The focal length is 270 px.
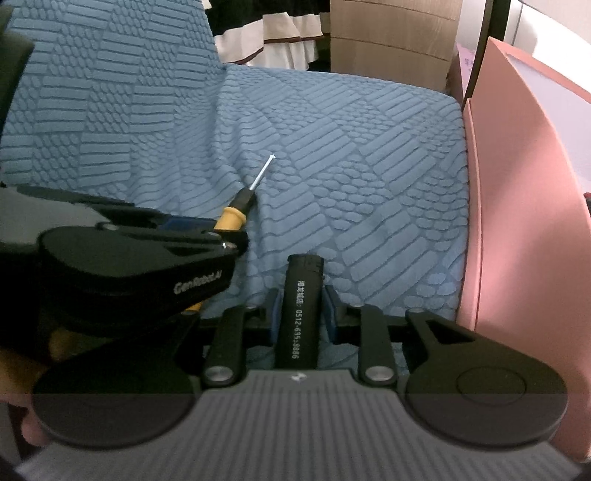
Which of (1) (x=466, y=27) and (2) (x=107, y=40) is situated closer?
(2) (x=107, y=40)

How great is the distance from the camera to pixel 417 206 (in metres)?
0.211

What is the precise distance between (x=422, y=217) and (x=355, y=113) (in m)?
0.151

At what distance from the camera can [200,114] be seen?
323mm

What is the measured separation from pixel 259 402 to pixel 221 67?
47.0 centimetres

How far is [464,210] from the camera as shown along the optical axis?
197mm

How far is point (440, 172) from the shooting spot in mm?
227

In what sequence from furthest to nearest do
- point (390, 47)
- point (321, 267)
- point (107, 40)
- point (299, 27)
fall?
point (390, 47)
point (299, 27)
point (107, 40)
point (321, 267)

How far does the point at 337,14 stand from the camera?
68.0 cm

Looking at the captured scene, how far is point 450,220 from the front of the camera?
0.197m

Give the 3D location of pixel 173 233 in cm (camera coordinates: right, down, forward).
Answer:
(-5.8, 0.2, 11.6)

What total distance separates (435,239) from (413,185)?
5.6cm

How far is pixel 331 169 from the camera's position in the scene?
24.1 cm

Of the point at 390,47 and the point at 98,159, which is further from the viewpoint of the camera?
the point at 390,47

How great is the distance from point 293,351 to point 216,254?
0.059 meters

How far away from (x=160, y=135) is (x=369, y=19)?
0.759 meters

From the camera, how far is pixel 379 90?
31.2 centimetres

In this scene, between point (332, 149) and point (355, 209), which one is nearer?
point (355, 209)

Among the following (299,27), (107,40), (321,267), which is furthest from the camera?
(299,27)

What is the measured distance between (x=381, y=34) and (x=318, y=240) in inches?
32.88

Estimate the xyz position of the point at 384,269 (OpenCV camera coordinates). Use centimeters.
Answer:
(5.8, 2.9, 18.5)

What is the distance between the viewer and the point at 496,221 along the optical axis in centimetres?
14.1

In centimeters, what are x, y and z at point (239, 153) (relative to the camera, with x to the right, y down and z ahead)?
(-6.1, -7.4, 26.1)
